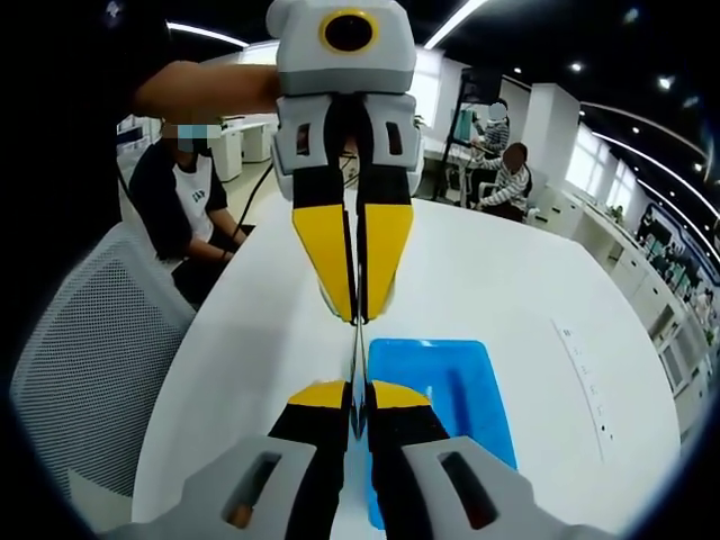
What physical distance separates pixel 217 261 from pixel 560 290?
3.081 ft

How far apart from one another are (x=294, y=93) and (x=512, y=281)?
470 mm

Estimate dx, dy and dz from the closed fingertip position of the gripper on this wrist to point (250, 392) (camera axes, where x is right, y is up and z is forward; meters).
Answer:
(-0.117, -0.056, 0.074)

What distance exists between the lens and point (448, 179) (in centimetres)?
219.8

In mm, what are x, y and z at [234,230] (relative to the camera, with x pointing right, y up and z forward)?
(-482, 171, 792)

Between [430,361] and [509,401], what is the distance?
0.122m

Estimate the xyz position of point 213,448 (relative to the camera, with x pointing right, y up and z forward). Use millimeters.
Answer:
(-138, -160, 143)

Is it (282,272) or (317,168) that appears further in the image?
(282,272)

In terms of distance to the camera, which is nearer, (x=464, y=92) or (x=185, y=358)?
(x=185, y=358)

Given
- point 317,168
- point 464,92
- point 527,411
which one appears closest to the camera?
point 317,168

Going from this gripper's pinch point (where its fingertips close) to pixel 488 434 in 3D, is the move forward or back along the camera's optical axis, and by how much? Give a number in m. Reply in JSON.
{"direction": "forward", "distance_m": 0.036}

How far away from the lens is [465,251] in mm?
470

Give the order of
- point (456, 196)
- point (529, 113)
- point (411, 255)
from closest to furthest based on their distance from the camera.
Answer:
point (411, 255) < point (456, 196) < point (529, 113)

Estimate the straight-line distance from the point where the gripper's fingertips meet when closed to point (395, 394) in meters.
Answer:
0.038

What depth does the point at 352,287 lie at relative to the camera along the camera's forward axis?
9.1 cm

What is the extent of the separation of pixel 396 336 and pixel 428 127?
425.2 cm

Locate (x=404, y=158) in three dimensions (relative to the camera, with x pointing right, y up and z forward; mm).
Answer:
(20, 57, 105)

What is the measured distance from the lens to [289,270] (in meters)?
0.352

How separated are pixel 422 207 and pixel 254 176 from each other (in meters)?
3.233

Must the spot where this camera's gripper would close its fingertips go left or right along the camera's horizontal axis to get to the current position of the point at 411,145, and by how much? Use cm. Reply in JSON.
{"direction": "right", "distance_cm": 2.1}

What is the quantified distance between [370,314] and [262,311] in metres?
0.236

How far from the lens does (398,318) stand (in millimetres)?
306

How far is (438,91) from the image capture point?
9.859 feet

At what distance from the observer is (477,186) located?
2057 mm

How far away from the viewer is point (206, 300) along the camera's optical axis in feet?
0.914

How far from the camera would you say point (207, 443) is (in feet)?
0.472

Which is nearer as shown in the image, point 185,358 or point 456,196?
point 185,358
